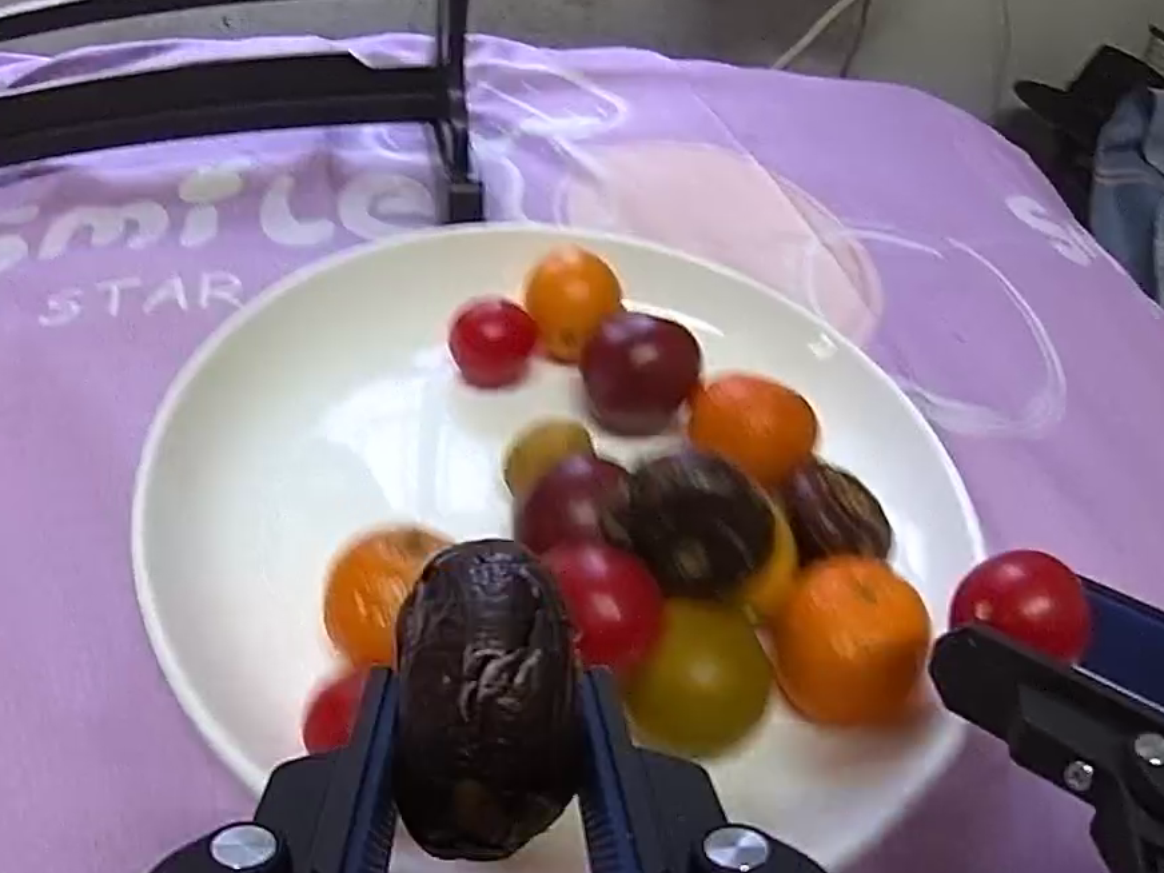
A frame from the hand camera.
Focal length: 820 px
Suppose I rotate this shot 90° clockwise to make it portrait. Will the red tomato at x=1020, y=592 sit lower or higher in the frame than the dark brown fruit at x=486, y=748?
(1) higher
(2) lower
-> 2
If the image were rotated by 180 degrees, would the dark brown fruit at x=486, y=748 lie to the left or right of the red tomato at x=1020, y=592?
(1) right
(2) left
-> 1
